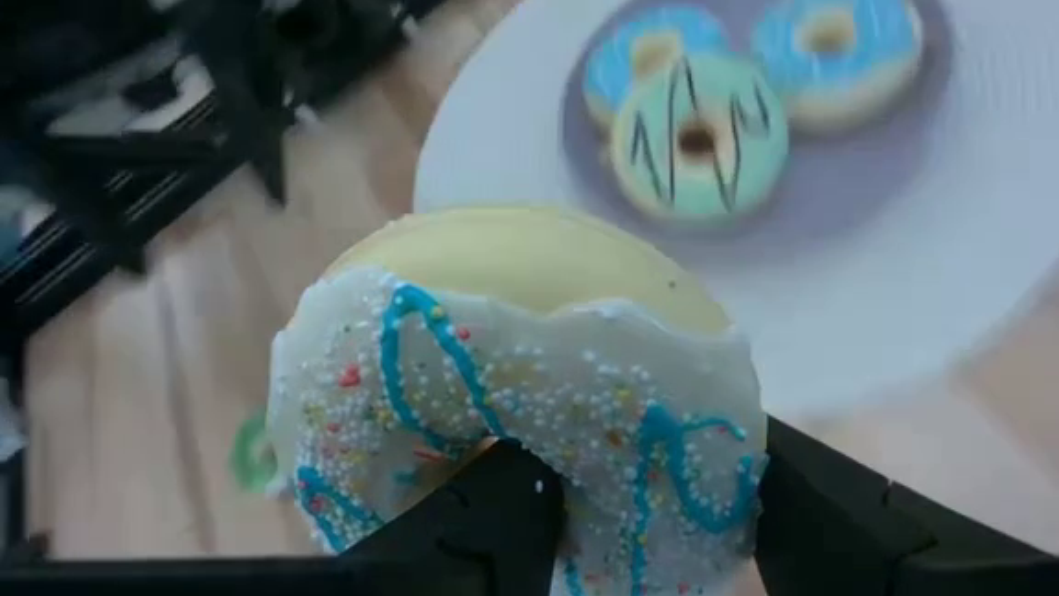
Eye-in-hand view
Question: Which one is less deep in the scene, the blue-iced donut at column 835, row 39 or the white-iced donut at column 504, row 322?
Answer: The white-iced donut

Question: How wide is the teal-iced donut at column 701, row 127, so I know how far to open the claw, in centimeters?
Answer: 8.6 centimeters

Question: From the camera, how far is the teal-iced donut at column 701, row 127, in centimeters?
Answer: 28.3 centimeters

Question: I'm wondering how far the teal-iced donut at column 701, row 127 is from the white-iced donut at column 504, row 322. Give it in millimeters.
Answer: 235 millimeters

